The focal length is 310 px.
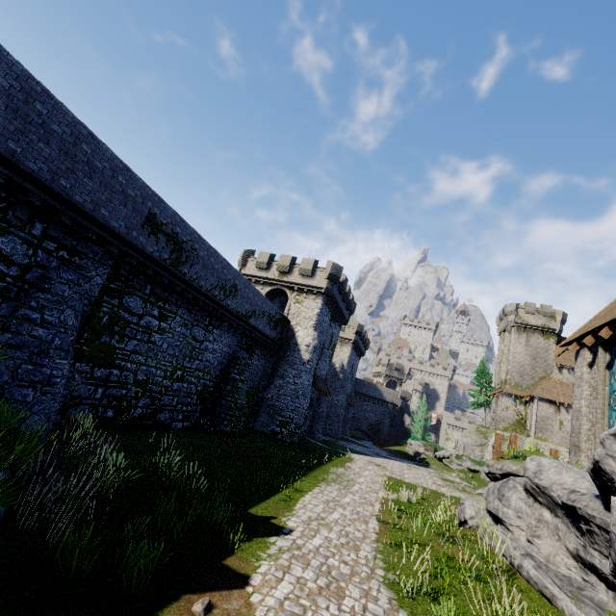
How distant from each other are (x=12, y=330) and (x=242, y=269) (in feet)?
80.0

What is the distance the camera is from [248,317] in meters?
22.8

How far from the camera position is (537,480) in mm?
10141

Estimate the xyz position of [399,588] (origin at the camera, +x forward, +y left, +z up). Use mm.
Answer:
(7617, -2273, -6939)

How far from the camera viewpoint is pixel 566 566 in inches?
344

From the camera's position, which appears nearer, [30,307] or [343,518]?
[30,307]

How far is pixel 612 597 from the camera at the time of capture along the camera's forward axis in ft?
24.6

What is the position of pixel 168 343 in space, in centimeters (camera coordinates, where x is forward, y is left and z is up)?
(1659, 749, -189)

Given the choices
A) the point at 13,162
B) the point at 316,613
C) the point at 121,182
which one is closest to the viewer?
the point at 316,613

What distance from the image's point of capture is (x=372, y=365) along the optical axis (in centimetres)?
7281

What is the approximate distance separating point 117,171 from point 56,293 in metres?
5.07

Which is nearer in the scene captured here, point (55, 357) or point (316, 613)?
point (316, 613)

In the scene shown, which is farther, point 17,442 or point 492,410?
point 492,410

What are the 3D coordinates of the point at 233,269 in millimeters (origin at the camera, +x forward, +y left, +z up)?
(19875, 4813, 2515)

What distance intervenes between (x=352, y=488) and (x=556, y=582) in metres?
9.26

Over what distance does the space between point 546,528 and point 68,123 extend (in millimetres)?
20122

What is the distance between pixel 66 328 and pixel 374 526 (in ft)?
43.2

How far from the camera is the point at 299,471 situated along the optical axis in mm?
16406

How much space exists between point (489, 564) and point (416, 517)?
4.54 m

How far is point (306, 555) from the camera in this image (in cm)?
782

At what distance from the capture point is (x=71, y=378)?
1220 cm

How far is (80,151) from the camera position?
10539 mm

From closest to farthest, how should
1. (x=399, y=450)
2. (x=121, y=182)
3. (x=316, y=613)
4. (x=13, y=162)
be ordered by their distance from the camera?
(x=316, y=613) < (x=13, y=162) < (x=121, y=182) < (x=399, y=450)
